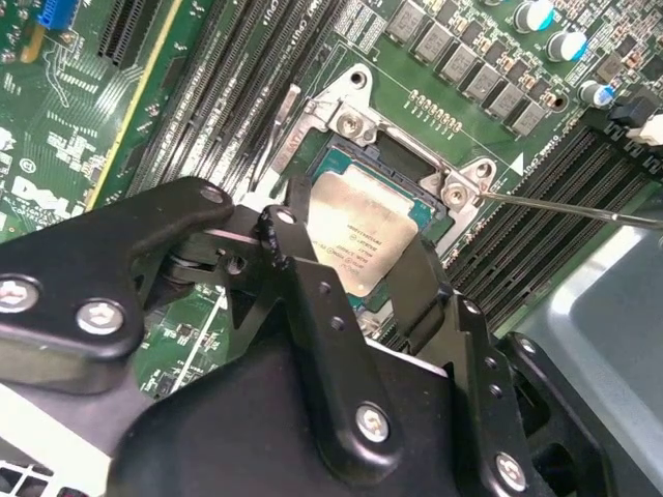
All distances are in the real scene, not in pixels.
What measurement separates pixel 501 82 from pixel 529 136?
23 millimetres

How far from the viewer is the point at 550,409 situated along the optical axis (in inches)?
3.84

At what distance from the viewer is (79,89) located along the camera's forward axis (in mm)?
134

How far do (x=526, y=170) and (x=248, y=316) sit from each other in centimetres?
11.5

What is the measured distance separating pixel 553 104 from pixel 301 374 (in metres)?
0.128

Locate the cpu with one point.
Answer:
[363,233]

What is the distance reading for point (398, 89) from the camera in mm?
137

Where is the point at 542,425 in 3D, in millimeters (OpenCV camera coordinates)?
(52, 44, 99)

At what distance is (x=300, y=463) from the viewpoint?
0.058m

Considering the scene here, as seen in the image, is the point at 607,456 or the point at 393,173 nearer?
the point at 607,456

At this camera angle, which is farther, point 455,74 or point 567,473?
point 455,74

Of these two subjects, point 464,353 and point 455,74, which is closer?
point 464,353

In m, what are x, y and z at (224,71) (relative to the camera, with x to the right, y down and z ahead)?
(-0.034, -0.056, 0.131)

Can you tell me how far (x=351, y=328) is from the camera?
79mm

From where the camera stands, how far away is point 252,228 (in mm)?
110

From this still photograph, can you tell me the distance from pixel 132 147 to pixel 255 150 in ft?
0.130

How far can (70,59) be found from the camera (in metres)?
0.130

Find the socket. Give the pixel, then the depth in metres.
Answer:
(352,126), 0.139 metres

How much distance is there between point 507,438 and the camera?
0.241 feet
